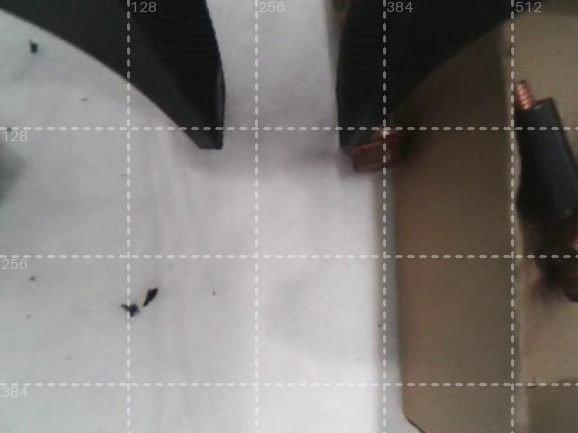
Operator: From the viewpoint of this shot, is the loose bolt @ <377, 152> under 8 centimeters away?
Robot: no
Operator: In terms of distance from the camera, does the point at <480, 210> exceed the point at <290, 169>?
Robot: no
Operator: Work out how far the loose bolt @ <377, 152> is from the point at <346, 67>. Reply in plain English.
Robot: distance from the loose bolt @ <377, 152> to the point at <346, 67> is roughly 3.1 centimeters
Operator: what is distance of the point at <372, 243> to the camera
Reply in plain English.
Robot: The point at <372, 243> appears at a camera distance of 14.4 centimeters.
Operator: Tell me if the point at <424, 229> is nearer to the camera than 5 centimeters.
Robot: no
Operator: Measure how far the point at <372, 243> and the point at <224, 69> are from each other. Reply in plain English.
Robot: The actual distance between the point at <372, 243> and the point at <224, 69> is close to 7.0 centimeters.
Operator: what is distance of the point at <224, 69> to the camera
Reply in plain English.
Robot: From the viewpoint of this photo, the point at <224, 69> is 13.2 centimeters away.
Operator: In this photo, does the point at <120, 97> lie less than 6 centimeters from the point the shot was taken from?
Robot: no
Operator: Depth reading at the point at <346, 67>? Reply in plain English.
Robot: From the lens, the point at <346, 67> is about 10.6 centimeters away.
